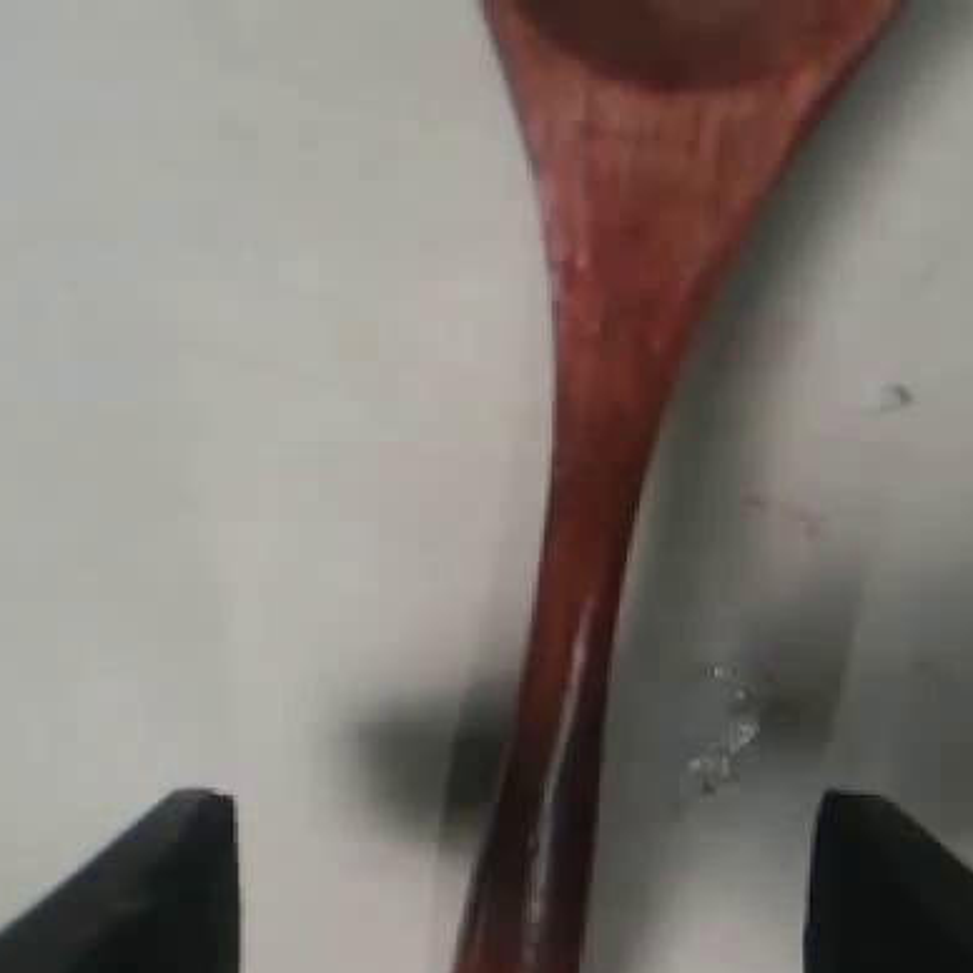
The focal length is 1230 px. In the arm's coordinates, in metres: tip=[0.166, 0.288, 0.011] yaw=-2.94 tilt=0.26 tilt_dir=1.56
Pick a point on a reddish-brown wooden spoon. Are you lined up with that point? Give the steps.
Reddish-brown wooden spoon: pixel (665, 111)
Going straight down, the gripper lands at: (533, 836)
Gap right in the image ≈ 0.007 m
Gap up in the image ≈ 0.071 m
Image right, in the arm's axes = (cos(yaw), sin(yaw)) = (cos(-2.94), sin(-2.94)) = (-0.980, -0.200)
Image up, in the arm's axes = (-sin(yaw), cos(yaw)) = (0.200, -0.980)
Move = gap right * image right + gap up * image up = 0.007 * (-0.980, -0.200) + 0.071 * (0.200, -0.980) = (0.007, -0.071) m
Target = tip + move = (0.166, 0.288) + (0.007, -0.071) = (0.173, 0.217) m
Length of the move = sqrt(0.007^2 + (-0.071)^2) = 0.071 m
Lined up (within 0.02 m)? 0.071 >= 0.02, so no
